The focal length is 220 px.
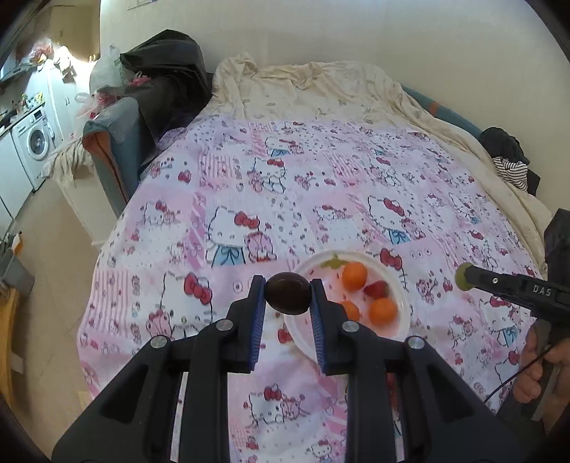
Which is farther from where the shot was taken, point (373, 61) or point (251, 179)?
point (373, 61)

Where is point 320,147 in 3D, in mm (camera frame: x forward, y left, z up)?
(609, -100, 237)

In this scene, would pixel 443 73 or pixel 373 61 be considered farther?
pixel 373 61

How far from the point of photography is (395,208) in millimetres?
458

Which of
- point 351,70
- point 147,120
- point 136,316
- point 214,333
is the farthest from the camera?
point 351,70

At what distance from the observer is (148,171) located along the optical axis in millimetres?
382

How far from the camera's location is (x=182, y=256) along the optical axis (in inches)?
11.71

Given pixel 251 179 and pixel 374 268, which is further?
pixel 251 179

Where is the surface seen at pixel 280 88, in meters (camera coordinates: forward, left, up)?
(1.051, 0.031, 0.784)

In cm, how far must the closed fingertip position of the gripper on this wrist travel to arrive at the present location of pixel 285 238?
24.3

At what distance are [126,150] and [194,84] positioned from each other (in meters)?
0.722

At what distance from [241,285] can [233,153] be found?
1.200 feet

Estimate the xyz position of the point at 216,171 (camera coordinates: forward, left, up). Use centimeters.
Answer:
(45.5, 15.5, 12.7)

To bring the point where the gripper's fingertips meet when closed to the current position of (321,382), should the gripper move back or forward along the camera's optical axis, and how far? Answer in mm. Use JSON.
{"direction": "forward", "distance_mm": 94}

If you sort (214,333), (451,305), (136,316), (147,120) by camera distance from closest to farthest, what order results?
(214,333) < (136,316) < (451,305) < (147,120)

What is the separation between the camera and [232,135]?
2.011 feet

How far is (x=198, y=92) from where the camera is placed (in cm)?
86.7

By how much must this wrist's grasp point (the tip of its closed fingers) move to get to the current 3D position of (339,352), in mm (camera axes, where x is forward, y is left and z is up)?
(-66, -18, -7)

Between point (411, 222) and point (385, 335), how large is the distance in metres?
0.268

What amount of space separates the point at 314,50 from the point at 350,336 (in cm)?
165.5

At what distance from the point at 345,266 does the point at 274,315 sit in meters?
0.133

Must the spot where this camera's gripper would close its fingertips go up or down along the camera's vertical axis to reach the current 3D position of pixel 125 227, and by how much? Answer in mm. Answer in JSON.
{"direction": "up", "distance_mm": 37}

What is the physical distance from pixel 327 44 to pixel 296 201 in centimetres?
141.2

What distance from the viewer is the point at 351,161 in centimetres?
56.8

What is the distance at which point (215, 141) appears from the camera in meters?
0.536

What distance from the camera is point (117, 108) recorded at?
31.2cm

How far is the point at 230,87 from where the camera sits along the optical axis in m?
0.976
